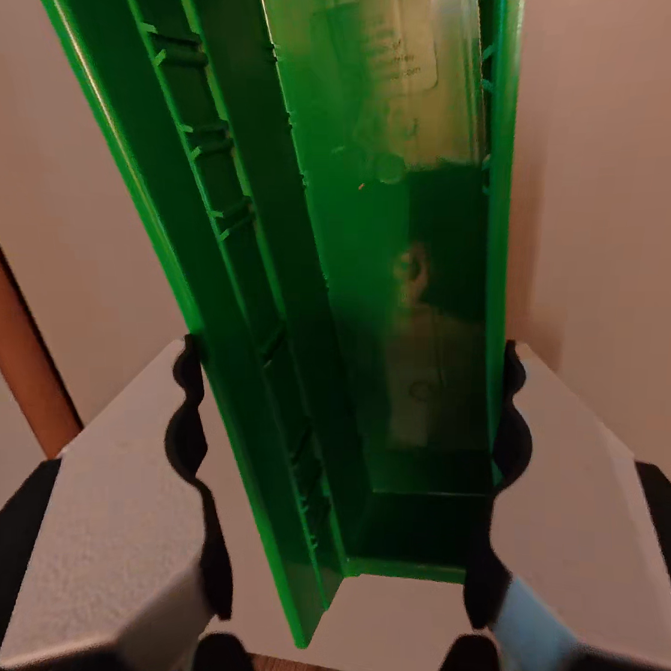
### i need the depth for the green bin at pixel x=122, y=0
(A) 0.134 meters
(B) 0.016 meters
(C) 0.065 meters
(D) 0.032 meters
(A)

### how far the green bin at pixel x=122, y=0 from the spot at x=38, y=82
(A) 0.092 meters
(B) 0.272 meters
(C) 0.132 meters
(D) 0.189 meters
(C)

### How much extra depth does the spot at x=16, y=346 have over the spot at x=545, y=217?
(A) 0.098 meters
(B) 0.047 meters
(A)

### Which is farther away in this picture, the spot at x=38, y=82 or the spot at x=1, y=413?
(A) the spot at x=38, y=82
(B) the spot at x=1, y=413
(B)

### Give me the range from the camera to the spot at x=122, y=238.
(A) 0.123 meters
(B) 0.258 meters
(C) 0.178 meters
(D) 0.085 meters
(B)

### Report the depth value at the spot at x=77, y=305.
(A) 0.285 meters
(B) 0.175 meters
(A)

